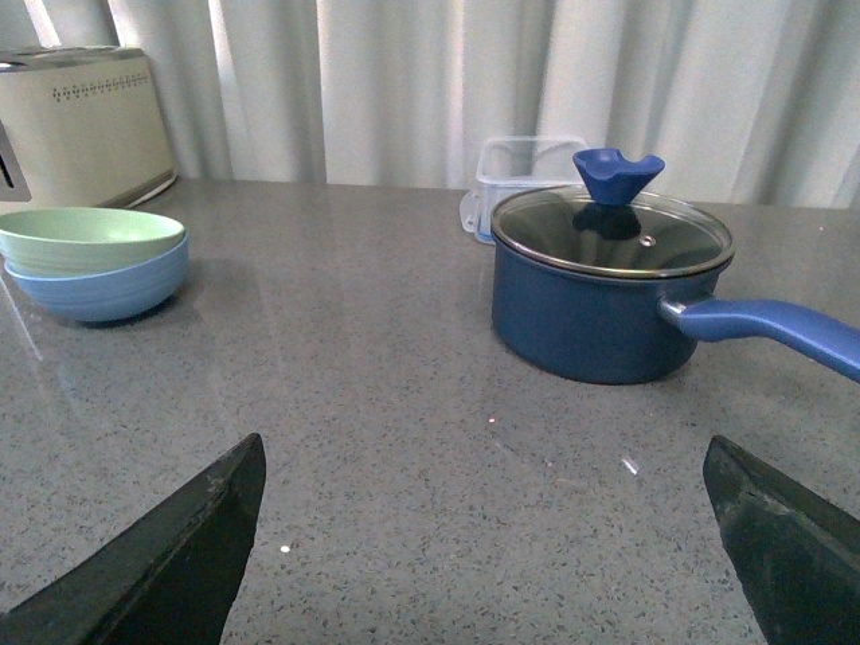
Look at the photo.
Relative to my fingers, the blue bowl at (126, 292) is on my left.
Ignoring sideways offset, the blue bowl at (126, 292) is ahead of the fingertips along the gripper's axis by 29.8 centimetres.
The green bowl at (40, 247) lies roughly 41.6 centimetres from the fingertips.
